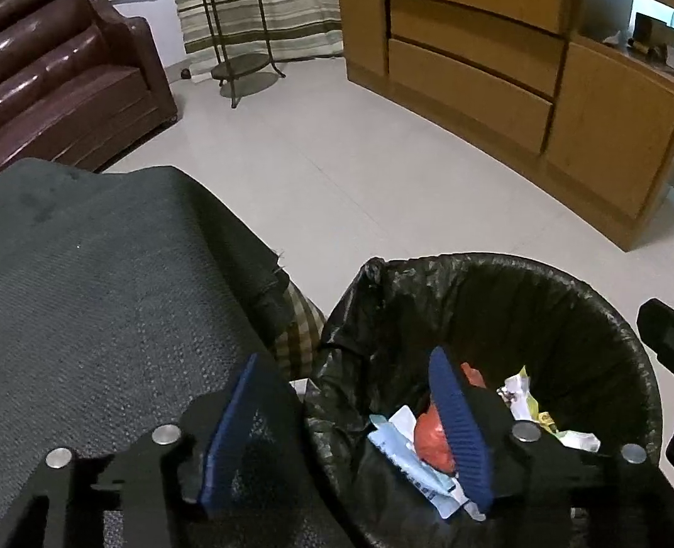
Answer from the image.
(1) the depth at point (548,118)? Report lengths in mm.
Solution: 805mm
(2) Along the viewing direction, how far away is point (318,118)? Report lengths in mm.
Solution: 1336mm
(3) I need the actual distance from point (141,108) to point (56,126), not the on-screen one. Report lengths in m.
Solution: 0.366m
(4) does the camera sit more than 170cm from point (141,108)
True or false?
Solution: false
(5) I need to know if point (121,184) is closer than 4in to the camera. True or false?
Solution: false
